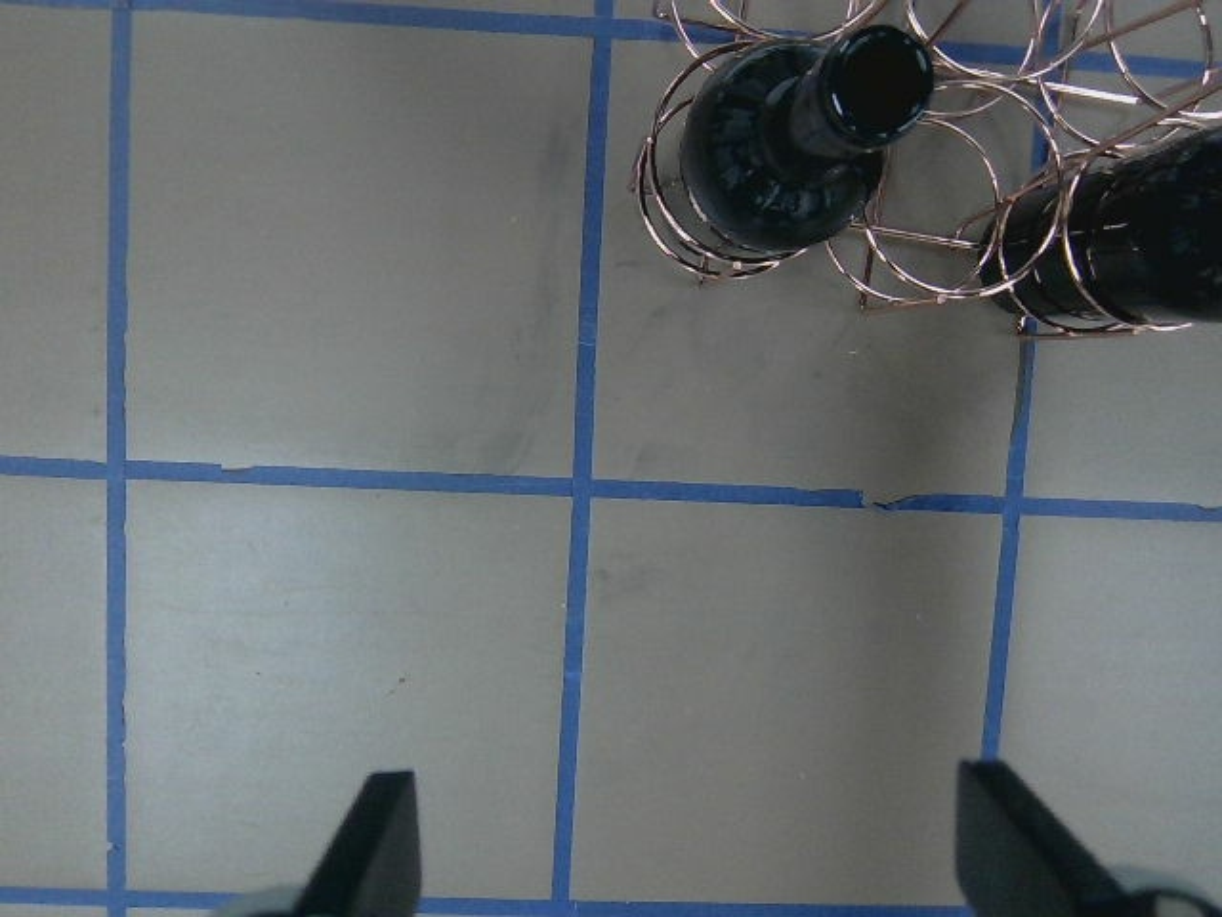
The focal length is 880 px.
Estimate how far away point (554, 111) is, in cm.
45.5
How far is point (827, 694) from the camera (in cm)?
49.1
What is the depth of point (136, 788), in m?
0.478
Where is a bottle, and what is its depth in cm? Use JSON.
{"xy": [791, 123], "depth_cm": 25.3}
